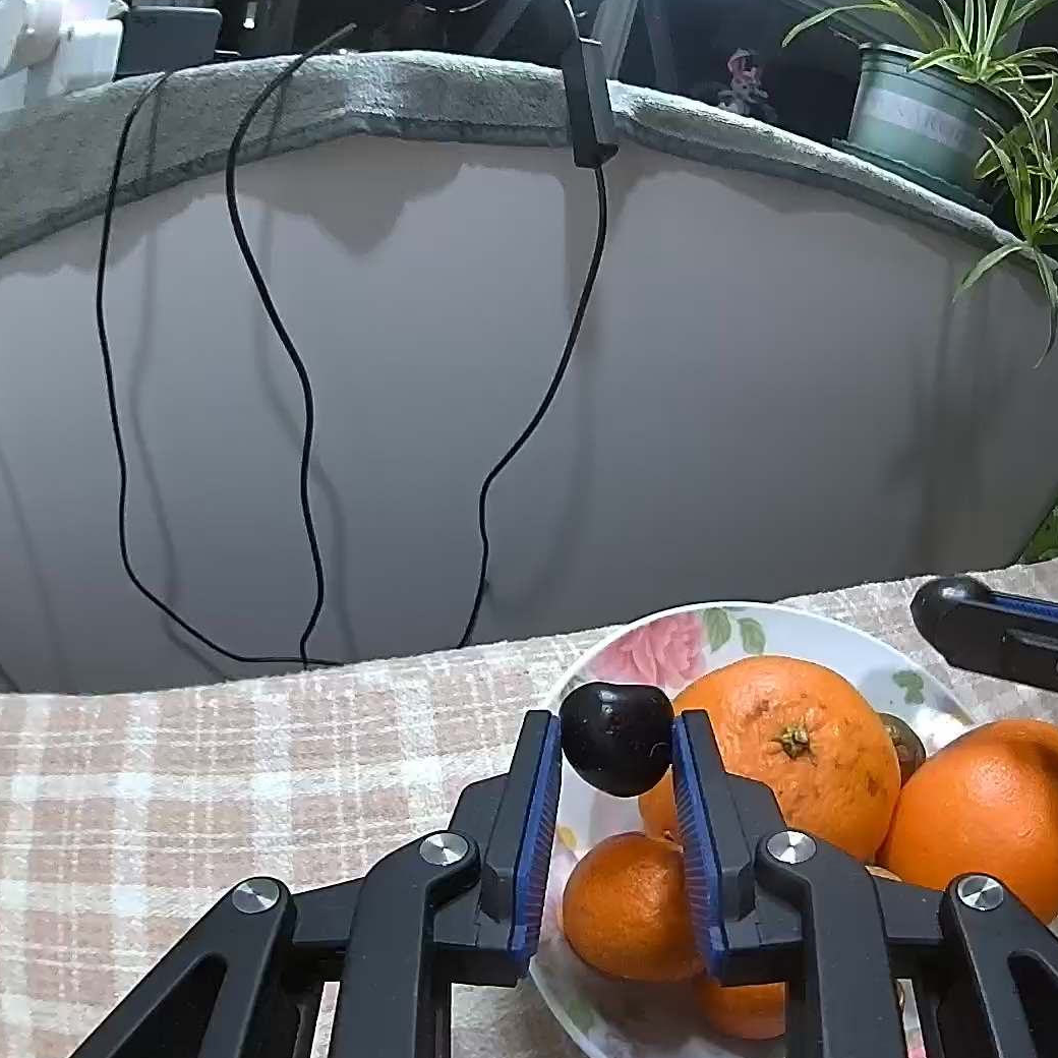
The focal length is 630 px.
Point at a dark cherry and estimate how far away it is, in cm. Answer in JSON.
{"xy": [616, 741], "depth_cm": 11.6}
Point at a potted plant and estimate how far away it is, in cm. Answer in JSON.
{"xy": [935, 113], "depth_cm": 34.0}
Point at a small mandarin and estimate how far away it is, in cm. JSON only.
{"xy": [630, 901], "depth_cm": 11.5}
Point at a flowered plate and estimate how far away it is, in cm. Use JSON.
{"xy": [681, 622], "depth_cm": 21.1}
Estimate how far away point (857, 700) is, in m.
0.159
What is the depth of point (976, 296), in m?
0.408
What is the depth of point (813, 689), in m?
0.158
